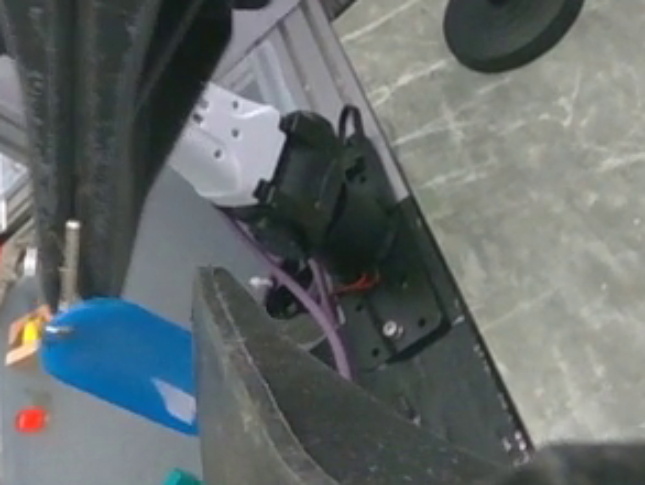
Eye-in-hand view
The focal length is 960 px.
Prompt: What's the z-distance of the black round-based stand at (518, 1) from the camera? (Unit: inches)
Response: 29.1

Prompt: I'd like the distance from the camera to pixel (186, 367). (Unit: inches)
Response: 6.7

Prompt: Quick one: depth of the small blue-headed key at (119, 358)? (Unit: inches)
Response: 6.5

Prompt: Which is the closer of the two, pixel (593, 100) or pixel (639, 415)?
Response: pixel (639, 415)

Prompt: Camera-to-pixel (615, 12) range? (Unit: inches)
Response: 27.5

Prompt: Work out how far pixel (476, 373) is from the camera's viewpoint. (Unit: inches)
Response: 25.6

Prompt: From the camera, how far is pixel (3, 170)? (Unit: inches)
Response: 47.8

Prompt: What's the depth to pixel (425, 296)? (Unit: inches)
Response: 27.2

